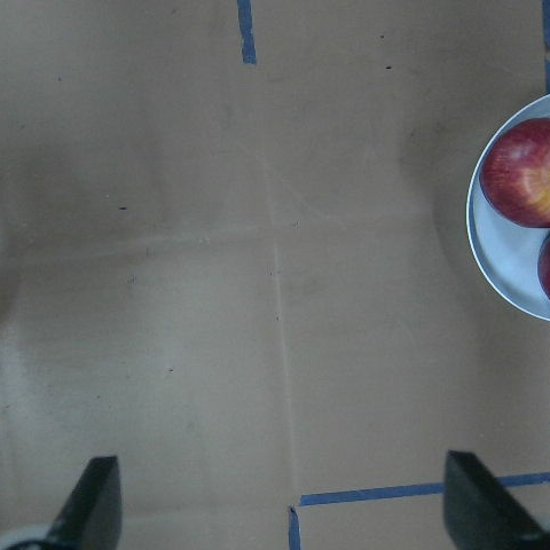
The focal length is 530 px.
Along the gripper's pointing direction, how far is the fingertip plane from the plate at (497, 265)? 11.0 inches
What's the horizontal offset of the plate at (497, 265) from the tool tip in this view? 7.7 inches right
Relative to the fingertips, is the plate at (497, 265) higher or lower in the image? higher
